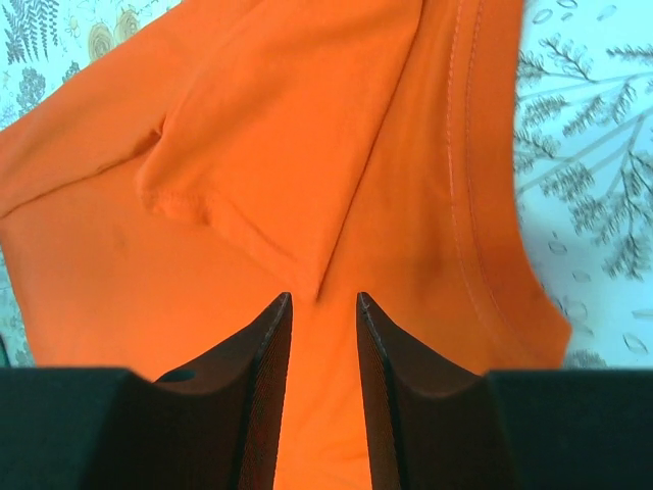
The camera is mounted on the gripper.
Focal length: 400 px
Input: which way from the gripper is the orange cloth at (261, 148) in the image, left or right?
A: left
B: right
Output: A
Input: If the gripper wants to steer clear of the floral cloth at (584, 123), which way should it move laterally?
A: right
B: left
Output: B
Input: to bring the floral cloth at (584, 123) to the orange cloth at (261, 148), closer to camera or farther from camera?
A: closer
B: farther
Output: B
